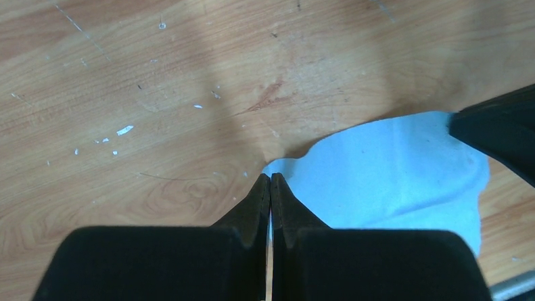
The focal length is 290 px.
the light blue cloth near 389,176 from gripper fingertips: 7.8 cm
